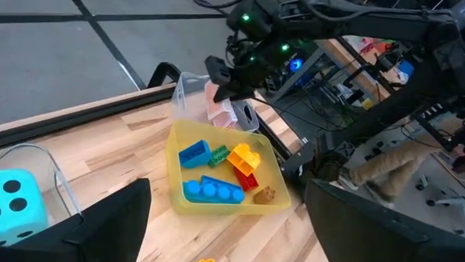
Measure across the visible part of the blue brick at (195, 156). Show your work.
Real size: about 4.3 cm
Edge pixels: (190, 146), (199, 164)
Size in pixels = sqrt((199 - 190)^2 + (164 - 146)^2) = 20 px
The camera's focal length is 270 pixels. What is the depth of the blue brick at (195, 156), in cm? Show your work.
Depth = focal length * real size / size in pixels = 270 * 4.3 / 20 = 58.0 cm
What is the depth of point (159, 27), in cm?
233.2
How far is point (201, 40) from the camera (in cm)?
254.4
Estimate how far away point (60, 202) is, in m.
0.41
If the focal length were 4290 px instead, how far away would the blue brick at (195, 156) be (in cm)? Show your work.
Depth = focal length * real size / size in pixels = 4290 * 4.3 / 20 = 922.4 cm
